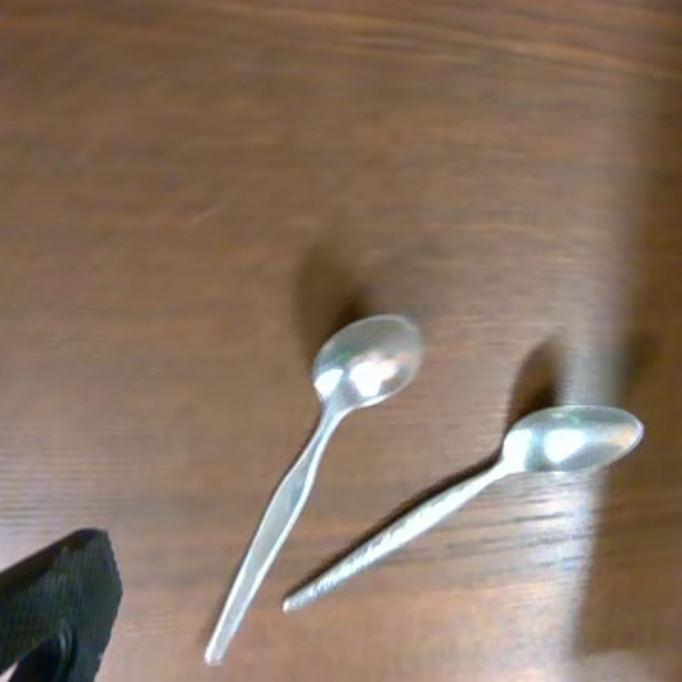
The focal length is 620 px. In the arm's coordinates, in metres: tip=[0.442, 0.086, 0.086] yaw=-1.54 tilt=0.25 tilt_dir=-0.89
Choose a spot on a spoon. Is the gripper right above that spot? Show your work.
Spoon: pixel (366, 362)
Where the gripper would land: (351, 376)
Offset right in the image ≈ 0.004 m
Offset up in the image ≈ 0.004 m
Image right, in the arm's axes = (cos(yaw), sin(yaw)) = (cos(-1.54), sin(-1.54)) = (0.031, -1.000)
Image up, in the arm's axes = (-sin(yaw), cos(yaw)) = (1.000, 0.031)
Move = offset right * image right + offset up * image up = 0.004 * (0.031, -1.000) + 0.004 * (1.000, 0.031) = (0.004, -0.004) m
Target = tip + move = (0.442, 0.086) + (0.004, -0.004) = (0.446, 0.082) m
Distance to move = sqrt(0.004^2 + (-0.004)^2) = 0.006 m
Lined up (within 0.02 m)? 0.006 < 0.02, so yes
